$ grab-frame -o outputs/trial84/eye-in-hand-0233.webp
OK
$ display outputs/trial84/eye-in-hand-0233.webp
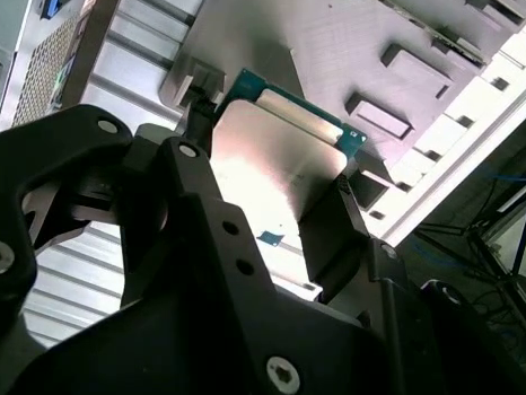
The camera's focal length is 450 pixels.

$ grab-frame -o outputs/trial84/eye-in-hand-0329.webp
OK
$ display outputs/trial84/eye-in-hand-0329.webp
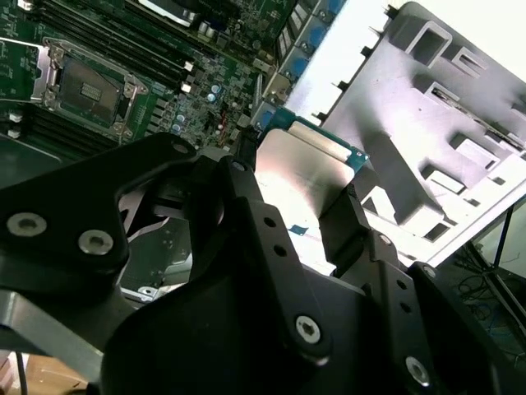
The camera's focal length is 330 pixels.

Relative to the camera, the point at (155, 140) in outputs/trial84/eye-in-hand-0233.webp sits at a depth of 12.1 centimeters.
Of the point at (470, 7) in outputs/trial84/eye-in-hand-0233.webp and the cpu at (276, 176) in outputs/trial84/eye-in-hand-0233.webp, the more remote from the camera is the point at (470, 7) in outputs/trial84/eye-in-hand-0233.webp.
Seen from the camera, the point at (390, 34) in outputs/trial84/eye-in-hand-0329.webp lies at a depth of 31.2 centimeters.
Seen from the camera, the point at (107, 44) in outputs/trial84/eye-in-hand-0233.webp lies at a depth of 34.0 centimeters.
